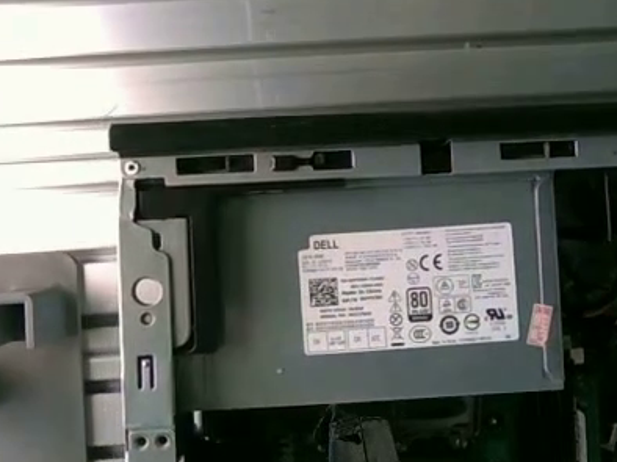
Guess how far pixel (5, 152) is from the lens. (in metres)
Approx. 0.381 metres
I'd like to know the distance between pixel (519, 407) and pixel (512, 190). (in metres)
Approx. 0.193 metres
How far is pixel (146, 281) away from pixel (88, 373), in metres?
Approx. 0.203 metres
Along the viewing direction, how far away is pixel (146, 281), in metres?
Approx. 0.210 metres
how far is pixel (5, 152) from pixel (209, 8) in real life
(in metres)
Approx. 0.153 metres
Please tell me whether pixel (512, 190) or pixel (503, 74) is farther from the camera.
Pixel (503, 74)
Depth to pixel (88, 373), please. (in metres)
Approx. 0.383 metres
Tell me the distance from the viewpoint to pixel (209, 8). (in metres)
Approx. 0.379 metres
